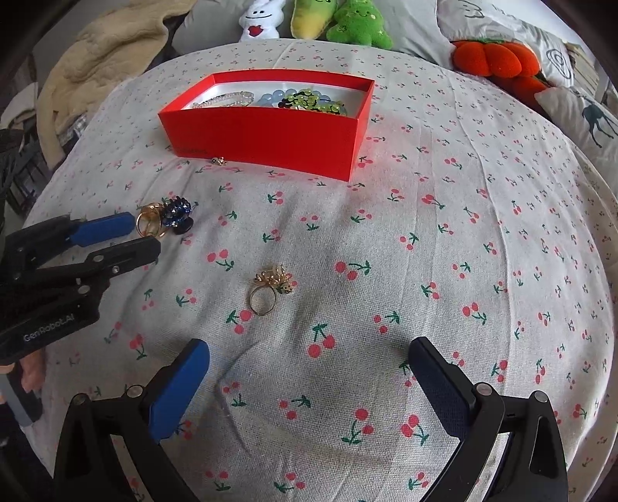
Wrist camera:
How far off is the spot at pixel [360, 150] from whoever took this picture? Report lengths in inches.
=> 7.4 inches
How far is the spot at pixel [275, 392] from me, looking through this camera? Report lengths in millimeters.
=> 97 millimeters
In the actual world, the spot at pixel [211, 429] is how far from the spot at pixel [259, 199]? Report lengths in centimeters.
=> 14.2 centimeters
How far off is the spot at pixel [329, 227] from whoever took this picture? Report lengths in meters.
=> 0.142 meters
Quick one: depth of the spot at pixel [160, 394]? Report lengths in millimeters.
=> 61 millimeters
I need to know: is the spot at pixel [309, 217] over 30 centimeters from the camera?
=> no
